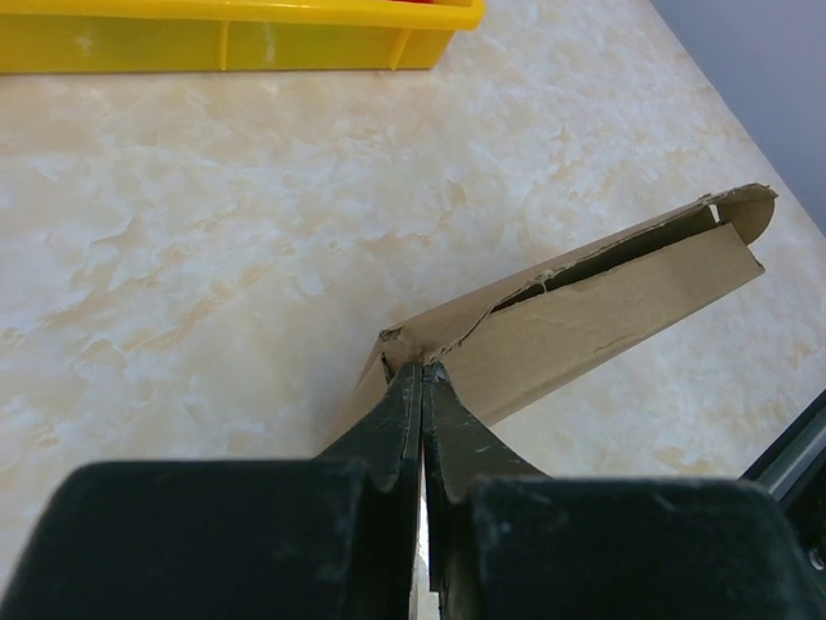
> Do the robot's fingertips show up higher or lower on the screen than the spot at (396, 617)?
higher
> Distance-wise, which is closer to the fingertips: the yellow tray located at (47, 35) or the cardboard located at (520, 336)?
cardboard
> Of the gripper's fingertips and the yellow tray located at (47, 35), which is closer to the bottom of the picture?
the gripper's fingertips
